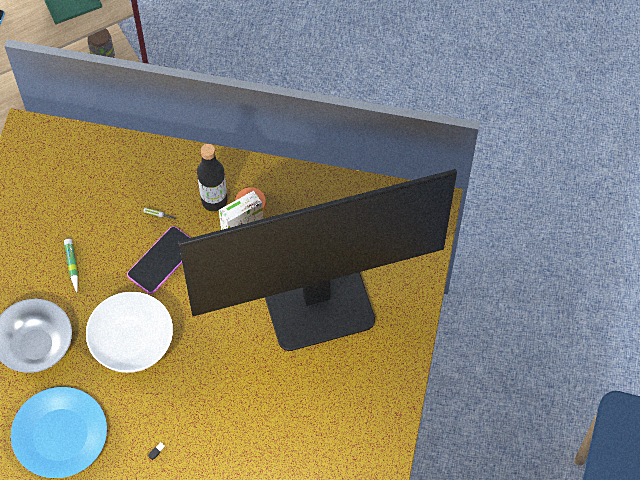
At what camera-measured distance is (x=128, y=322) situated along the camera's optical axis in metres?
3.318

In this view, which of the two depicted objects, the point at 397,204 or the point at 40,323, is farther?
the point at 40,323

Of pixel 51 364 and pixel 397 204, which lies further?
pixel 51 364

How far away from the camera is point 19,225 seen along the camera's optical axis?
3431 mm

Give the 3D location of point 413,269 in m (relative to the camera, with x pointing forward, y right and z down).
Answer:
(3.383, 0.210, 0.066)

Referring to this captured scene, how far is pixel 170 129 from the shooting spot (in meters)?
3.669

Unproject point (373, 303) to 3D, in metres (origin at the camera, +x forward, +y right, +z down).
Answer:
(3.346, 0.119, 0.141)

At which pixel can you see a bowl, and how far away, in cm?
(129, 332), 331.0 cm

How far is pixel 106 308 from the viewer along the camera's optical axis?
3.290m

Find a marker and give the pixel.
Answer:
(71, 262)

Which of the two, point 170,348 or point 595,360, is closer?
point 170,348

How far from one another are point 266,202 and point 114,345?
482 millimetres

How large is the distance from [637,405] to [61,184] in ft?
4.730

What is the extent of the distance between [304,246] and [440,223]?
0.299 meters

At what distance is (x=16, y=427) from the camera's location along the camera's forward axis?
3.196 meters

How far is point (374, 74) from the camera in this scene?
14.781 feet

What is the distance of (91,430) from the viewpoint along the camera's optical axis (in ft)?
10.518

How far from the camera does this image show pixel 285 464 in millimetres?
3181

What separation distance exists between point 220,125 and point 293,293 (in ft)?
1.645
